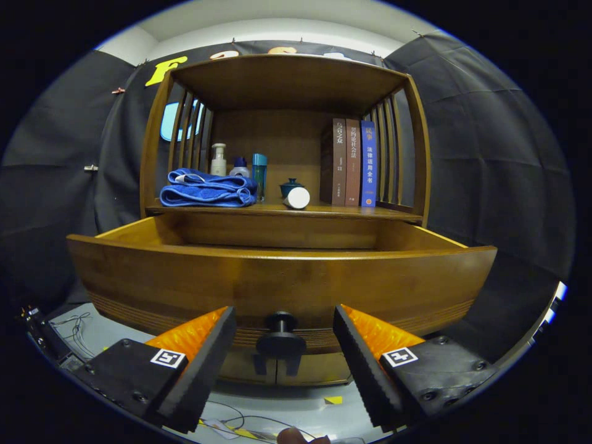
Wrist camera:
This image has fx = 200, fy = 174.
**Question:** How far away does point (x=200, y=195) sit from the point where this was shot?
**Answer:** 32.4 centimetres

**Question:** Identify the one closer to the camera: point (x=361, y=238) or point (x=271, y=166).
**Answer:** Point (x=361, y=238)

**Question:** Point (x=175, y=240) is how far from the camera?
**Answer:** 37.6 centimetres

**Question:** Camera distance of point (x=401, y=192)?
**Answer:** 41.4 centimetres

